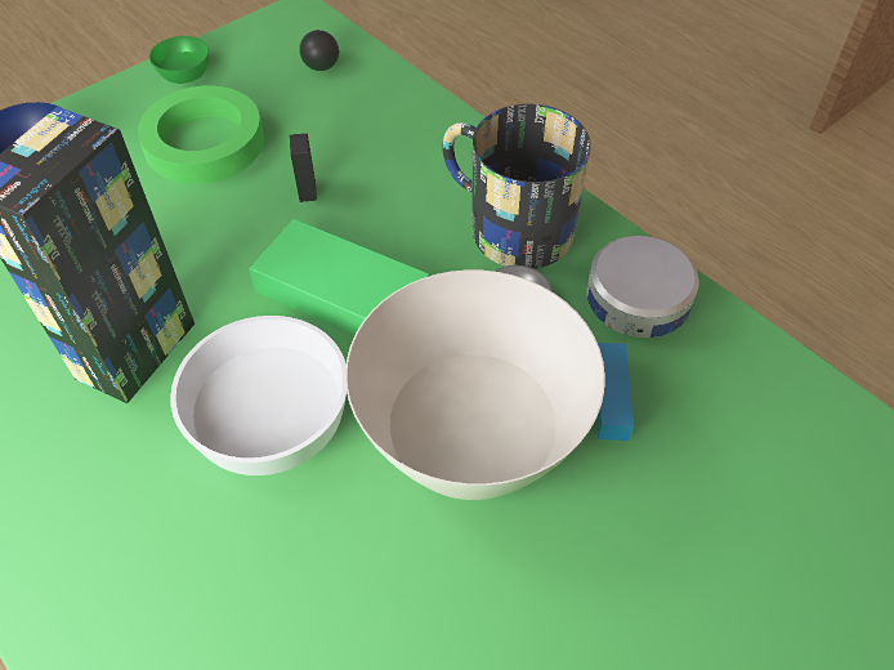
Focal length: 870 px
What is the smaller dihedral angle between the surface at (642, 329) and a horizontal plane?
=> about 90°
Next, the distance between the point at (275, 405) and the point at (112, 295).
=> about 138 millimeters
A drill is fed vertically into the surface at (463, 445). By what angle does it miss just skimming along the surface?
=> about 90°
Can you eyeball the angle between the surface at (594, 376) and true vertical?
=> about 15°
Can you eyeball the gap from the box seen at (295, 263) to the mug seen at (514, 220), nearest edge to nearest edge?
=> about 64 millimeters
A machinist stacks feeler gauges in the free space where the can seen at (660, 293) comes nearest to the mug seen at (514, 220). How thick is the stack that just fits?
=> about 31 millimeters
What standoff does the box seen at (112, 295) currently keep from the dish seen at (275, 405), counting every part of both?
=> about 31 millimeters
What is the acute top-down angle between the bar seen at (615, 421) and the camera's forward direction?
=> about 3°
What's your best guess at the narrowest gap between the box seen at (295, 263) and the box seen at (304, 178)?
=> about 48 millimeters
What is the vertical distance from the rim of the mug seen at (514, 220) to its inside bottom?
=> about 95 millimeters
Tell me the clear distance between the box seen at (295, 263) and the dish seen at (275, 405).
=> about 24 millimeters
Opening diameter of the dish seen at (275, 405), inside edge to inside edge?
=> about 118 millimeters
